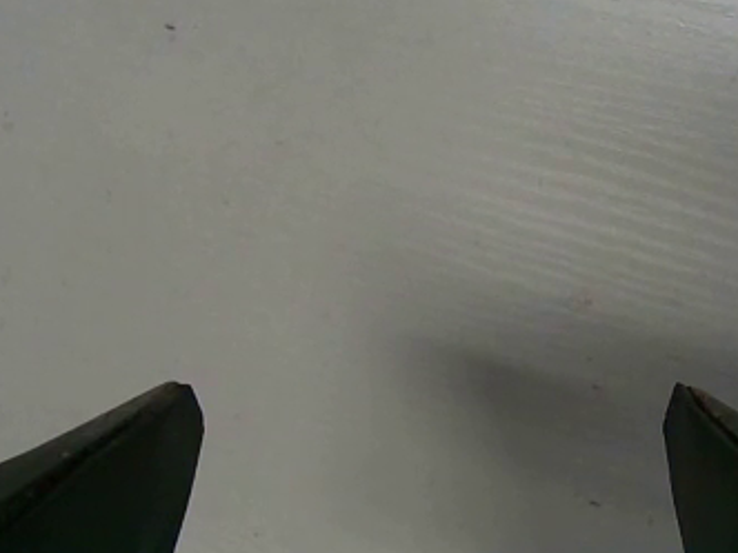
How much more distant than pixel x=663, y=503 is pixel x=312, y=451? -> Approx. 1.9 in.
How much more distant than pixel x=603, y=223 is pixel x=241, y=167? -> Approx. 1.8 in.
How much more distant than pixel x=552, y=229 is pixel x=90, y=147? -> Approx. 2.5 in.
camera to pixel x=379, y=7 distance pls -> Approx. 8.1 in.
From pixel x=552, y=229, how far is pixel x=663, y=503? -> Approx. 2.8 in.
